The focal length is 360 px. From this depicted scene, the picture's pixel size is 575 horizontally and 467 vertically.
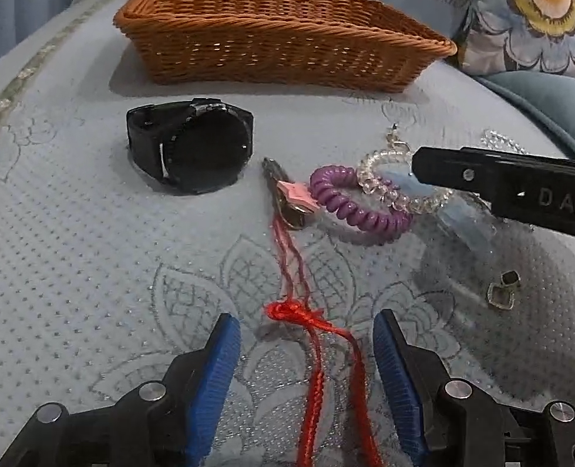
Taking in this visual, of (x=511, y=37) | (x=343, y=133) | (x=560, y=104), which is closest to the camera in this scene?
(x=343, y=133)

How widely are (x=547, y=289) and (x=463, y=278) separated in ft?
0.197

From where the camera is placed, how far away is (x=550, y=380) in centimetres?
12.4

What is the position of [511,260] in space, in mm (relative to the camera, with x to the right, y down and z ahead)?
(125, 15, 173)

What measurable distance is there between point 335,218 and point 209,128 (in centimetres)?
7.5

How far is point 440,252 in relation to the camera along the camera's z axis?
0.557 feet

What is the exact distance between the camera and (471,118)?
31.1 centimetres

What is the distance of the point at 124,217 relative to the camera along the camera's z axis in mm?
158

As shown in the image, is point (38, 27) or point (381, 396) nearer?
point (381, 396)

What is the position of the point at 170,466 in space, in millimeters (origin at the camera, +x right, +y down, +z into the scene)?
(-26, 50, 63)

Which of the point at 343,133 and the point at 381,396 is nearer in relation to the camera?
the point at 381,396

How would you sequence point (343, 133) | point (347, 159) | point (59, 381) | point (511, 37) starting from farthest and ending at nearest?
point (511, 37), point (343, 133), point (347, 159), point (59, 381)

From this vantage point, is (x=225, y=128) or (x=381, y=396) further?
(x=225, y=128)

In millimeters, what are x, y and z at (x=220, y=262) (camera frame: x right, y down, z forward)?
(-28, 12, 148)

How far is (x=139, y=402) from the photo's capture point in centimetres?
7.0

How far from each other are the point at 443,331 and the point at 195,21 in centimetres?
23.3

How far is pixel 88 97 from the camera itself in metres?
0.241

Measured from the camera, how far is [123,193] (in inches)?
6.66

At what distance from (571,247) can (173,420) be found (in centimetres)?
25.4

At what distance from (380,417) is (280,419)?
35mm

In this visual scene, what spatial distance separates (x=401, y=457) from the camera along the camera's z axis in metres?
0.103

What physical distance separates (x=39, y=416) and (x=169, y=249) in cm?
9.5

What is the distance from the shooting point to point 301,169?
200mm
